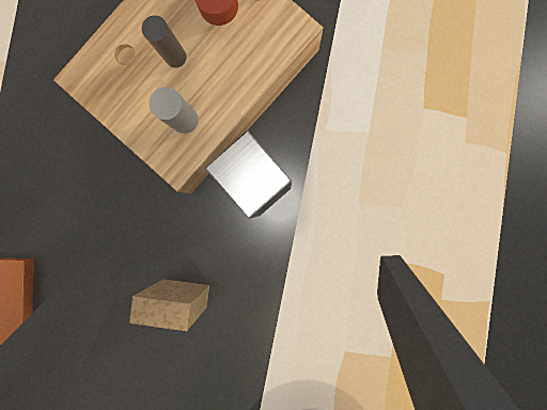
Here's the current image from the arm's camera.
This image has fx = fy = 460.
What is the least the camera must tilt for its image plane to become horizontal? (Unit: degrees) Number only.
2
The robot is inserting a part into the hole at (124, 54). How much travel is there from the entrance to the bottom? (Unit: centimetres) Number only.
0.6
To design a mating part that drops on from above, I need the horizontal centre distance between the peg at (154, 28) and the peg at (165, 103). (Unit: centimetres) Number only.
4.0
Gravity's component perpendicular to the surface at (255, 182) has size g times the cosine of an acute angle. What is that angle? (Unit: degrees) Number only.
0
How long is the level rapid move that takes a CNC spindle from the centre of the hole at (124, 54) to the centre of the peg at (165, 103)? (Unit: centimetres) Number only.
5.6
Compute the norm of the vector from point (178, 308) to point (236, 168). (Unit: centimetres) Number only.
8.9
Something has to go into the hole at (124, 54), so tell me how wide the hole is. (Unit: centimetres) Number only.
1.3
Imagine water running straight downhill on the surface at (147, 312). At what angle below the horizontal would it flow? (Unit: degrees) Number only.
0
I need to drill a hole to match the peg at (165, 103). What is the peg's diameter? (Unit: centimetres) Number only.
1.7
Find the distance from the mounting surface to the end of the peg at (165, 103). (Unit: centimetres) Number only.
4.4
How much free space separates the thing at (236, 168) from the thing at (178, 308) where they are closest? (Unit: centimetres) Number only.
6.1
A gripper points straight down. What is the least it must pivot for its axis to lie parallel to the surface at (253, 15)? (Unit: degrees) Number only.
90
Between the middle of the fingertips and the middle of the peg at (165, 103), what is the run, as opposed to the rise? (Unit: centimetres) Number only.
9.3
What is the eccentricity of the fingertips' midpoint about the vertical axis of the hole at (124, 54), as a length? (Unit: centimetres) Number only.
14.8
